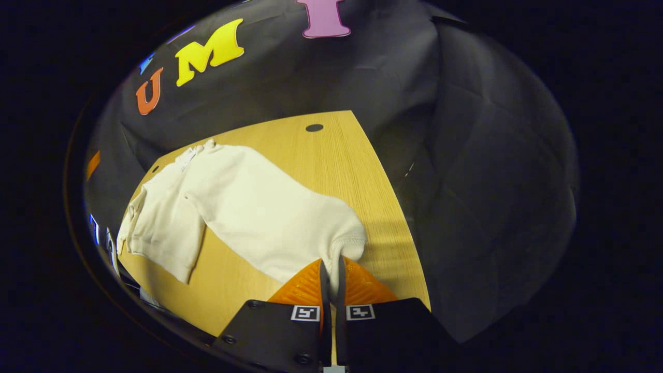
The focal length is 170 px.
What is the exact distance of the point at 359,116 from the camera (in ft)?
1.89

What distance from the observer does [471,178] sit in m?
0.39

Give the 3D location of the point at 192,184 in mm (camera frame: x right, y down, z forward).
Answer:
(-356, -18, 315)

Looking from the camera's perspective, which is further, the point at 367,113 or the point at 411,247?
the point at 367,113

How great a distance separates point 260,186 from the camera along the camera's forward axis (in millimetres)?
302

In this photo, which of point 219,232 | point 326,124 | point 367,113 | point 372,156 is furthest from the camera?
point 367,113

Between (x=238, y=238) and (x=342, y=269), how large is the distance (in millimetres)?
193

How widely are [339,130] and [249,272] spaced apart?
0.44m

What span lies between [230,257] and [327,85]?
2.020ft

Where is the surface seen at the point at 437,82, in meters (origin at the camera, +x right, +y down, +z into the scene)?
(0.394, -0.457, 0.394)

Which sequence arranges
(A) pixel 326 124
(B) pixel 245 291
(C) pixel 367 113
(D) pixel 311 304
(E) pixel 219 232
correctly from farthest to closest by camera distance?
(C) pixel 367 113
(A) pixel 326 124
(E) pixel 219 232
(B) pixel 245 291
(D) pixel 311 304

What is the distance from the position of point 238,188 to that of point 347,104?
0.49 metres

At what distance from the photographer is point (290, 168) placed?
0.34m

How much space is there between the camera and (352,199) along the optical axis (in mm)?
274

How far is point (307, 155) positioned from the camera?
373mm

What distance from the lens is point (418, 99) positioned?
47.9cm

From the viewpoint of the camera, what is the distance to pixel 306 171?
332 millimetres

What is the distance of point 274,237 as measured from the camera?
8.76 inches

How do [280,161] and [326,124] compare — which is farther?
[326,124]

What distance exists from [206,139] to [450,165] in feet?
3.32

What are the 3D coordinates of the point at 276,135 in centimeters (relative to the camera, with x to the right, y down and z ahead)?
(-17.0, -19.3, 46.6)

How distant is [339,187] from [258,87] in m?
0.52

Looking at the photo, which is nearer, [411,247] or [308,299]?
[308,299]
